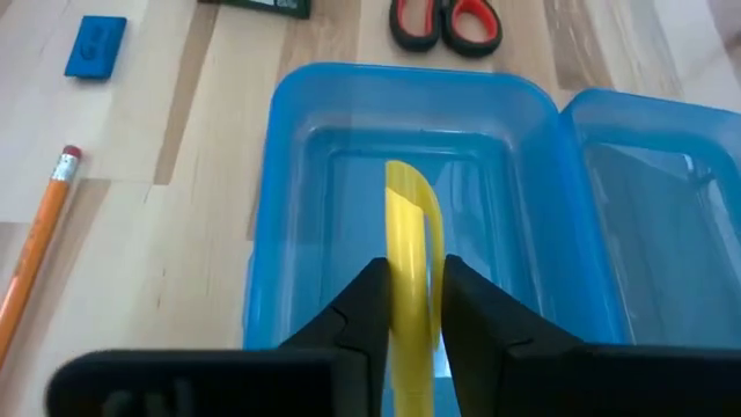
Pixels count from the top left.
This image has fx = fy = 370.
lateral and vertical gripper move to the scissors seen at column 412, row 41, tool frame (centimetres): right: 1.2, up: 7.3
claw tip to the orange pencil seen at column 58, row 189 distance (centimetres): 18.2
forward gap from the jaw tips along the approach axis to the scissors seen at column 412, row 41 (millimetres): 162
